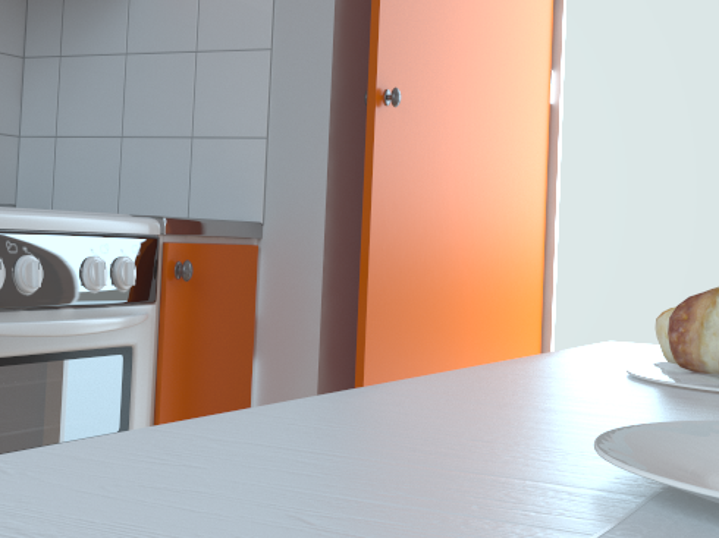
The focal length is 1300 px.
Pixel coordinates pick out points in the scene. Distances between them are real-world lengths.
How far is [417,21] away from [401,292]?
568mm

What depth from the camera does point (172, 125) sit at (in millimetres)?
2801

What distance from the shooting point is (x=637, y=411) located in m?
0.61

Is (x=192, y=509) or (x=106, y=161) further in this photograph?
(x=106, y=161)

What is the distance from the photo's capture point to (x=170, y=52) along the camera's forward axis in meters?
2.81

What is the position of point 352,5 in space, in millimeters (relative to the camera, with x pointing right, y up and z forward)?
(-14, 556, 2710)

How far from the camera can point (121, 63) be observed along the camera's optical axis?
113 inches

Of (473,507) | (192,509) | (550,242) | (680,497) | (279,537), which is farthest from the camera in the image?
(550,242)

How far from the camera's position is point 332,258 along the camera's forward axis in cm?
268

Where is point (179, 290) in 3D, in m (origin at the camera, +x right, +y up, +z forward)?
(-0.34, -0.04, 2.44)

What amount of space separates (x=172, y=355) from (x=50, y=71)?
885 mm

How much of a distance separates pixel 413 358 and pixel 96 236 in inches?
32.8

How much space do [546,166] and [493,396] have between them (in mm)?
2747

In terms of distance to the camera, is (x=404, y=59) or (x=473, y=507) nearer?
(x=473, y=507)

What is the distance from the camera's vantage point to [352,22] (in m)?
2.71

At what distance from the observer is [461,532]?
0.34 meters

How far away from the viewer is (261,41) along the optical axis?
270 centimetres

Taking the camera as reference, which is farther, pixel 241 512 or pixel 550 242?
pixel 550 242

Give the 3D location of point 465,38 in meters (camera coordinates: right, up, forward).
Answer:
(0.24, 0.52, 2.91)

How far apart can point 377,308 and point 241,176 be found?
41 centimetres

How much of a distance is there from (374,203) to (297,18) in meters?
0.43

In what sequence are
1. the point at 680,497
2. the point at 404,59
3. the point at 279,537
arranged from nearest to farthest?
the point at 279,537 → the point at 680,497 → the point at 404,59

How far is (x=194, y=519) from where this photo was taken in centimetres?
33
